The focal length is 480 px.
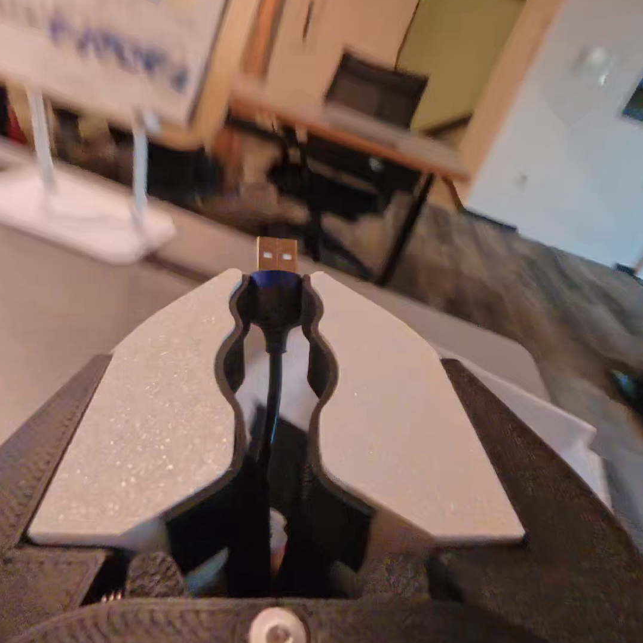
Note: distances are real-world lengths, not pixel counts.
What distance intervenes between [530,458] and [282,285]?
7.3 cm

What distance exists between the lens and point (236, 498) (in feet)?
0.25

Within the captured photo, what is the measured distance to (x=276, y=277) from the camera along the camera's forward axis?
129mm

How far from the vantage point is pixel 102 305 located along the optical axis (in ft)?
1.49

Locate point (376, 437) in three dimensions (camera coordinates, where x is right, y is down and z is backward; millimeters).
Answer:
(8, 19, -80)

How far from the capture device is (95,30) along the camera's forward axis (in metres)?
0.47

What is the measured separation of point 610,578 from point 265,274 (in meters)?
0.09

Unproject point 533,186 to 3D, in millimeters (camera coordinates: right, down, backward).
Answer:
(1861, -1231, -4496)

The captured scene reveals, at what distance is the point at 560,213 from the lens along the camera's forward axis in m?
4.57

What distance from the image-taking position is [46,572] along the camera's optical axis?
0.06m

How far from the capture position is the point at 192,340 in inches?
3.80

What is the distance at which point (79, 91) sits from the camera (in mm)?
489

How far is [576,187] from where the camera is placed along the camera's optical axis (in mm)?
4450

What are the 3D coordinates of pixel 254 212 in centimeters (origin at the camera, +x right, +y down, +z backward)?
(-42.5, -66.6, -285.7)
